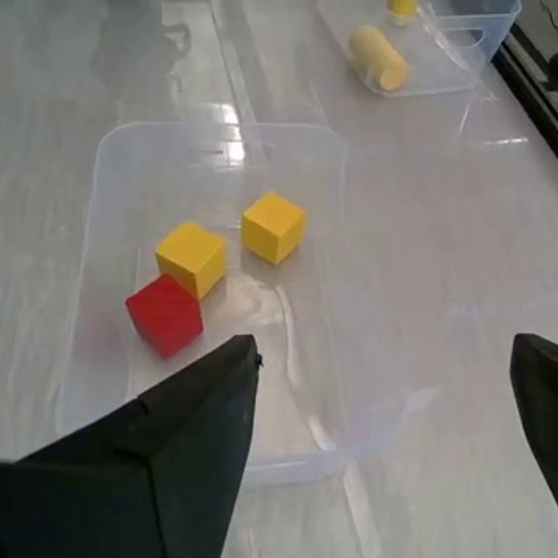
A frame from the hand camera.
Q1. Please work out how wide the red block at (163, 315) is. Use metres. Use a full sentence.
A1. To grasp the red block at (163, 315), the gripper must open about 0.034 metres.

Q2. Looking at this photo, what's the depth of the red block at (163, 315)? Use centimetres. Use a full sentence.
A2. The distance between the lens and the red block at (163, 315) is 27.1 centimetres.

